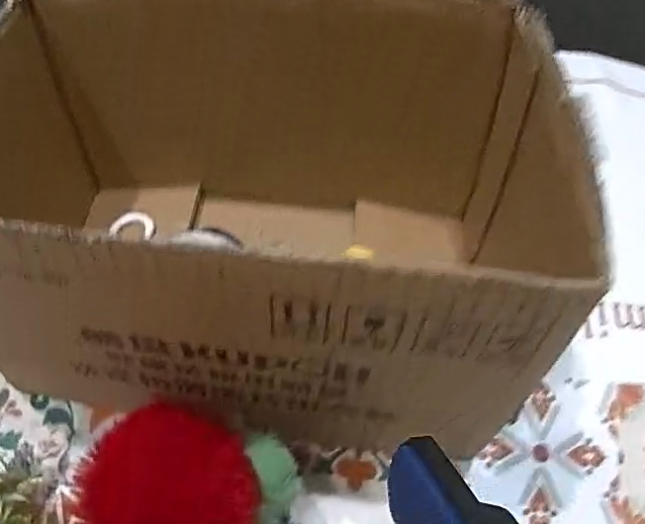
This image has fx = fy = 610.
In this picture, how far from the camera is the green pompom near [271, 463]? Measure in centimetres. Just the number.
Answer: 22
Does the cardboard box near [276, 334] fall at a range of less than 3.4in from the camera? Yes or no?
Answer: No
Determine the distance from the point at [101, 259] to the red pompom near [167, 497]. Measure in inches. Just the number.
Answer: 4
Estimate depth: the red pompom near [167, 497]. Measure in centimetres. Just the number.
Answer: 21
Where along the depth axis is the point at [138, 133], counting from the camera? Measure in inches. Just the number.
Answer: 12
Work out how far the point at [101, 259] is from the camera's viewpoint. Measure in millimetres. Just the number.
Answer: 163
